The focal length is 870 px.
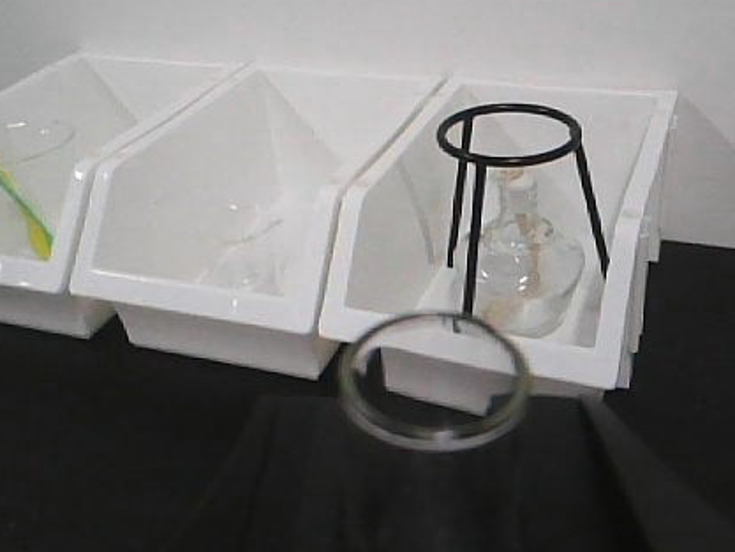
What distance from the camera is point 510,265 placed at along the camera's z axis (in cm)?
50.2

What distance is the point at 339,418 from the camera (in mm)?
101

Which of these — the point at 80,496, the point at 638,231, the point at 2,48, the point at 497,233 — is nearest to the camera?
the point at 638,231

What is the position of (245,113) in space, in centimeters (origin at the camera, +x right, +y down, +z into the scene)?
(-8.9, -11.9, 64.1)

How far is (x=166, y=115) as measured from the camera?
0.594 meters

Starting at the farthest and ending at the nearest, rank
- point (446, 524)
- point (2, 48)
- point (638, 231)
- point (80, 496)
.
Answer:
point (2, 48) > point (80, 496) > point (638, 231) > point (446, 524)

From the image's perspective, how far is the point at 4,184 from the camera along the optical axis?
0.621m

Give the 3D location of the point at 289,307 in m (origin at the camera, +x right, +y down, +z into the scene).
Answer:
(-0.041, 0.017, 0.470)

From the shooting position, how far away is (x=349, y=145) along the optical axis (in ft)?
2.170

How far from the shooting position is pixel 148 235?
0.556m

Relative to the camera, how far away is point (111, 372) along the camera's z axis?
0.545 meters

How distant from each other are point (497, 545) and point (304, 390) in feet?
1.412

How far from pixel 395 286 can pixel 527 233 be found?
0.085m

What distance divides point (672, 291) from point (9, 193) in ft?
1.485

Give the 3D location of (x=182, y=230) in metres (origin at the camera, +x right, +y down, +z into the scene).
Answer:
(-0.121, -0.031, 0.585)

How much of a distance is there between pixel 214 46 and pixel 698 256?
1.289ft

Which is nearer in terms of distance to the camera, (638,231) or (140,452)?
(638,231)

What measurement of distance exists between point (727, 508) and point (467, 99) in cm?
31.4

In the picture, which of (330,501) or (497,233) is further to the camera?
(497,233)

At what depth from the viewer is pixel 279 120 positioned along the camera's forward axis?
66.5 cm

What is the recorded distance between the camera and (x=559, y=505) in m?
0.091

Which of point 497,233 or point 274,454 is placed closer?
point 274,454

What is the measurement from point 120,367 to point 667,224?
379 millimetres
